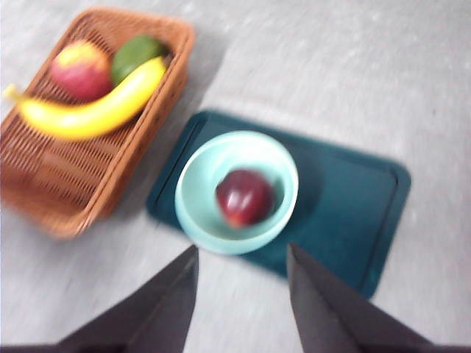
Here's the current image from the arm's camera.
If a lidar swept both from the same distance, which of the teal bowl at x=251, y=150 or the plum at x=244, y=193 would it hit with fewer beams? the plum
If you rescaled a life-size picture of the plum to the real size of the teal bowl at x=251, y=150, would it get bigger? yes
